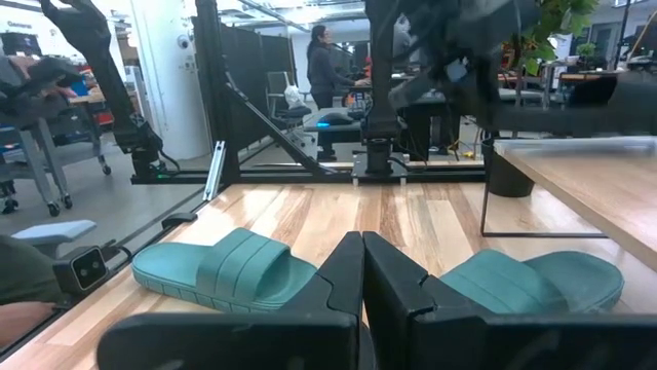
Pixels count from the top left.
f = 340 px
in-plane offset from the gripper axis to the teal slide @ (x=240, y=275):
10.7 cm to the left, then 16.2 cm down
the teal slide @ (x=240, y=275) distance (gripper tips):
28.5 cm
